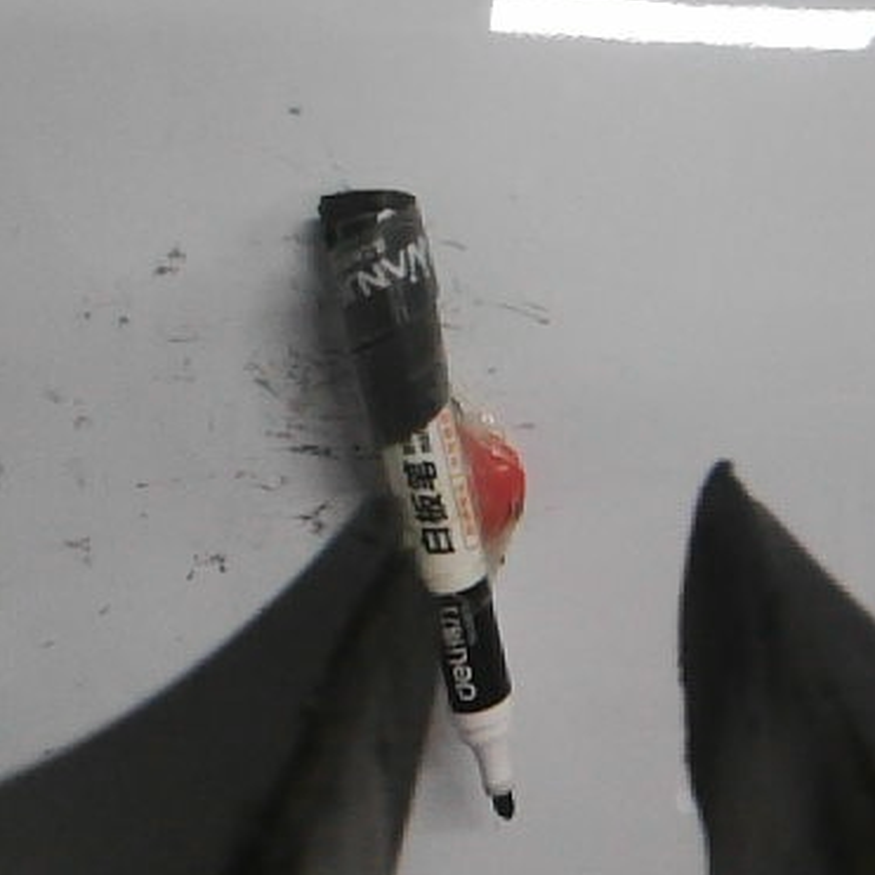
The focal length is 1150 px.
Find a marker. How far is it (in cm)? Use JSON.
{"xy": [371, 229], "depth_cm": 22.2}
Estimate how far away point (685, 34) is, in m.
0.248
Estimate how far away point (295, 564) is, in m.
0.264
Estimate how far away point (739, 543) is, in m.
0.110
